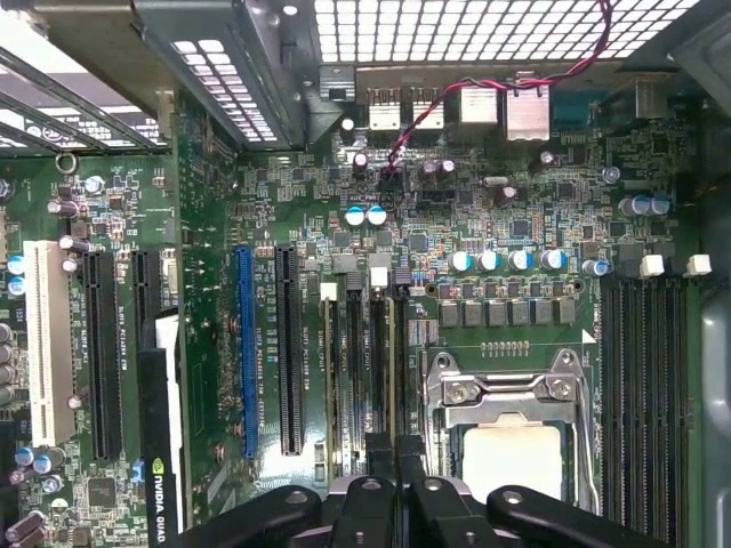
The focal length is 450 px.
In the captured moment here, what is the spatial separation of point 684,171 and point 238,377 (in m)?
0.216

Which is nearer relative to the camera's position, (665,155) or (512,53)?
(512,53)

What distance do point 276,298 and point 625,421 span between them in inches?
6.55

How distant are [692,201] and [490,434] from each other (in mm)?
140

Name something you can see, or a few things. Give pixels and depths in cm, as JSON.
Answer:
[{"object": "socket", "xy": [509, 446], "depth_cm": 19.6}]

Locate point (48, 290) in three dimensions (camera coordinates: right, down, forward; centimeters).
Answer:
(-13.0, 0.4, 18.5)

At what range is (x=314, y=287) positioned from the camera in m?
0.200

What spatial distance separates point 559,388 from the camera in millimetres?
199

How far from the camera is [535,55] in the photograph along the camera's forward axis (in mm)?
160

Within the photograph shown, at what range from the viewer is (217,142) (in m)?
0.161

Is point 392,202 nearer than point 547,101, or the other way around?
point 547,101

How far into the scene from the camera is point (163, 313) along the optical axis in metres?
0.147

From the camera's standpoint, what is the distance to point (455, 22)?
13.7 centimetres

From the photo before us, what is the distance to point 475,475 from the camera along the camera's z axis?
0.196 m

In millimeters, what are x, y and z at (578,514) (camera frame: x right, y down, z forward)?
(48, 52, 100)

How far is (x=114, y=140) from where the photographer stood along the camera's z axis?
0.601 feet

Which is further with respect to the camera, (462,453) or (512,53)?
(462,453)

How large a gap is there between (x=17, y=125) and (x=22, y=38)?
0.239ft
